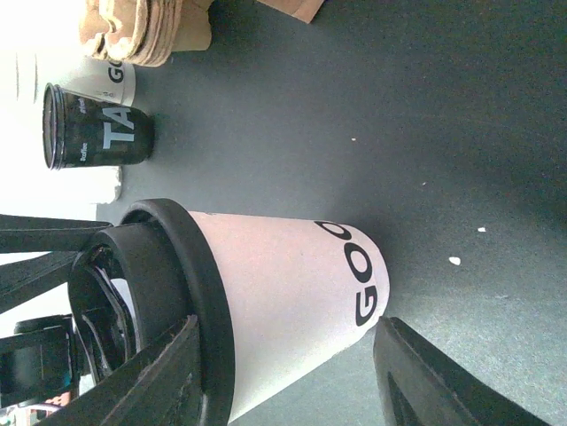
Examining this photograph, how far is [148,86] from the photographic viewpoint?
412 mm

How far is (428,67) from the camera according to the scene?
15.5cm

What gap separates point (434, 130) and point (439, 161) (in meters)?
0.01

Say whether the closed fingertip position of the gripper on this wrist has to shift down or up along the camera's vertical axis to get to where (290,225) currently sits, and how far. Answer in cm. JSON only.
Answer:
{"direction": "up", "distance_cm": 2.8}

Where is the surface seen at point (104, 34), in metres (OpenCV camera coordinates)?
(-0.163, -0.167, 0.318)

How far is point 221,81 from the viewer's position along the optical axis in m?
0.29

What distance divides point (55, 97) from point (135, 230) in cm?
29.9

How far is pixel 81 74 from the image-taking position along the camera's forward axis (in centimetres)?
39.6

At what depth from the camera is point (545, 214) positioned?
0.12 metres

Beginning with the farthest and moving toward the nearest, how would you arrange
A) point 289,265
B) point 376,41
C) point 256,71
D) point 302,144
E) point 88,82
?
point 88,82
point 256,71
point 302,144
point 376,41
point 289,265

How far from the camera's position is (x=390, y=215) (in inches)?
6.79

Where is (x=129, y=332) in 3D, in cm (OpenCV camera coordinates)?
(-4.5, 3.5, 10.3)

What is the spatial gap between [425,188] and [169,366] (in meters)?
0.13

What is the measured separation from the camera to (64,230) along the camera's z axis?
11.9 cm

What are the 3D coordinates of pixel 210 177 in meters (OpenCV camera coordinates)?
(-0.061, -0.033, 0.306)

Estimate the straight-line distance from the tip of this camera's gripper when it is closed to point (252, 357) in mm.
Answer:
15

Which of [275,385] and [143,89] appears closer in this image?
[275,385]

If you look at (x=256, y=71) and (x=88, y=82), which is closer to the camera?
(x=256, y=71)

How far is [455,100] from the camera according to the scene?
14.7 centimetres

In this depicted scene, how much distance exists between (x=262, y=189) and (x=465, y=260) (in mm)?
143

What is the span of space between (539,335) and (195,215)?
13.3cm

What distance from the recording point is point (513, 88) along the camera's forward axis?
13.1 centimetres

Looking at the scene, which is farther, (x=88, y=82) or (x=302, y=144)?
(x=88, y=82)

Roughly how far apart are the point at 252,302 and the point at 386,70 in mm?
133

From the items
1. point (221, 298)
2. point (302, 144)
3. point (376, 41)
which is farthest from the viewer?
point (302, 144)

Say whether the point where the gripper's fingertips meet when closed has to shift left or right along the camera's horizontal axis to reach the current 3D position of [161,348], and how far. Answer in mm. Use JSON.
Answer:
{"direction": "left", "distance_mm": 29}

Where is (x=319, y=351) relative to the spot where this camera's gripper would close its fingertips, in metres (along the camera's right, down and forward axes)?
(0.012, 0.018, 0.032)
